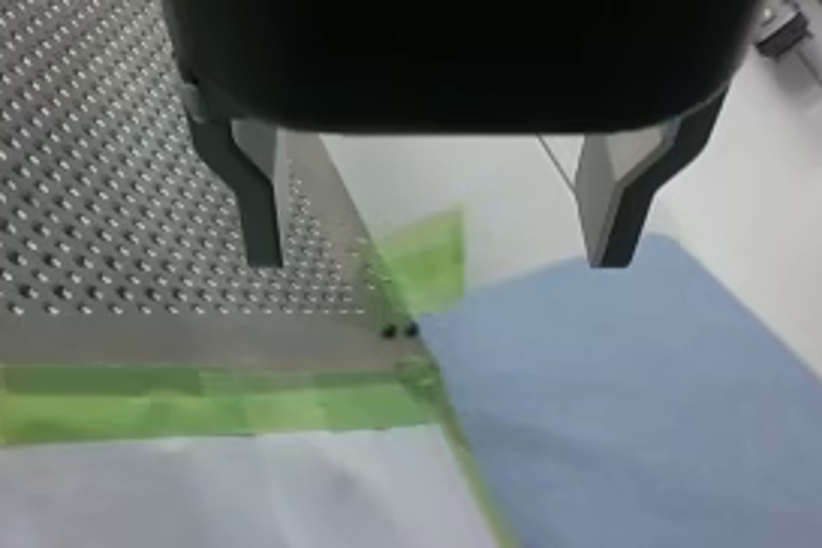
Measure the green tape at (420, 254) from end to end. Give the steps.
Physical size ≈ 7.1 cm
Edge pixels: (416, 224), (443, 307)
Size in the image = √((443 − 416)² + (307 − 224)²) = 87 px
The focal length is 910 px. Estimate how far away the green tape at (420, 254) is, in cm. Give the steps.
Depth = focal length × physical size ÷ size in the image = 910 × 7.1 ÷ 87 = 74.3 cm
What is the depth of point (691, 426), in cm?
89.0
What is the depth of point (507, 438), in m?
0.826
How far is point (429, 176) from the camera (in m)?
1.267
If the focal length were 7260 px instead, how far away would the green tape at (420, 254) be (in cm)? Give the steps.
Depth = focal length × physical size ÷ size in the image = 7260 × 7.1 ÷ 87 = 592.5 cm
